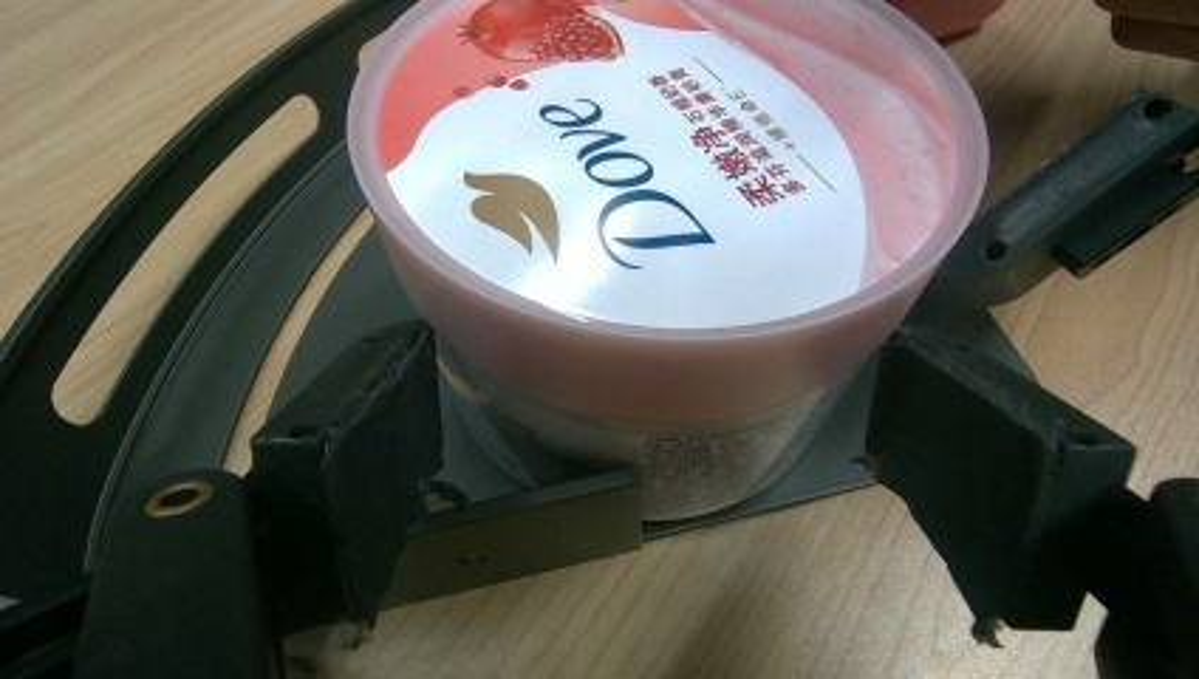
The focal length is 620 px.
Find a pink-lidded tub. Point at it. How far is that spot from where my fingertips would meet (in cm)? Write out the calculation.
Where the fingertips would meet: pixel (651, 380), depth ≈ 11.4 cm
Pink-lidded tub: pixel (671, 176), depth ≈ 7.8 cm
Forward = object depth - fingertip depth = 7.8 - 11.4 = -3.6 cm
Right of the fingertips ≈ 0.0 cm
Down from the fingertips ≈ -2.8 cm
Straight-line distance = √(forward² + right² + down²) = √((-3.6)² + 0.0² + (-2.8)²) = 4.6 cm
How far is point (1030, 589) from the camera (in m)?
0.06
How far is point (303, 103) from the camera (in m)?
0.23
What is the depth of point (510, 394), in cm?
8.7
